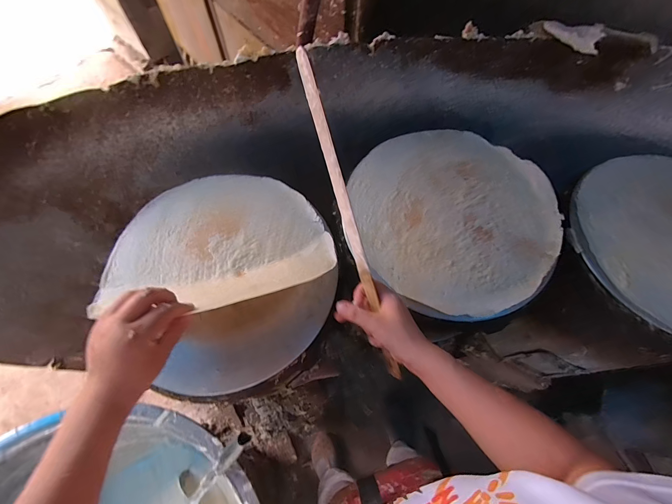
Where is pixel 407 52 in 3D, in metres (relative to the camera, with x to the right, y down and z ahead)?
(0.133, -0.374, 0.599)

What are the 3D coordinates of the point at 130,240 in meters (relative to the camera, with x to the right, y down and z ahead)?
(-0.348, -0.020, 0.543)

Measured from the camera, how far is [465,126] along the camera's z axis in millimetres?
757

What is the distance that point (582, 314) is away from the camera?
2.040ft

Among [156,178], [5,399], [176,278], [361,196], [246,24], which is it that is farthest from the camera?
[5,399]

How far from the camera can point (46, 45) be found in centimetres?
188.5

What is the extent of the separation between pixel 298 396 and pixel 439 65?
2.997ft

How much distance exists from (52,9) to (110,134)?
2042 mm

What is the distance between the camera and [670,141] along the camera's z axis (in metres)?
0.718

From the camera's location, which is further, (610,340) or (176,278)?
(610,340)

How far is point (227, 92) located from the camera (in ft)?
1.989

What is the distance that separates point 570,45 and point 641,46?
5.64 inches

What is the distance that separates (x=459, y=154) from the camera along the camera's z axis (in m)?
0.621

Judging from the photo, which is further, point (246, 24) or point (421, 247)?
point (246, 24)

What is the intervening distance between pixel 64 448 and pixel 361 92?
704 mm

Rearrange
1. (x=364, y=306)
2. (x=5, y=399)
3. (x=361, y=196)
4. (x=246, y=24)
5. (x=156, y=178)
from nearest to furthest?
(x=364, y=306), (x=361, y=196), (x=156, y=178), (x=246, y=24), (x=5, y=399)

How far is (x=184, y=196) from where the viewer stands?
0.586 meters

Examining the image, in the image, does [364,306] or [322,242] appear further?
[322,242]

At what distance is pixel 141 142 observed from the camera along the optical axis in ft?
2.154

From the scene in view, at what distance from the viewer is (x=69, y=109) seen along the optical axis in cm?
53.5

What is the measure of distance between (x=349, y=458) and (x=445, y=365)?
3.285 feet

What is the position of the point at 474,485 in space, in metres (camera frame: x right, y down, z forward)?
(0.124, 0.209, 0.287)

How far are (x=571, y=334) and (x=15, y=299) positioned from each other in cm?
119.7
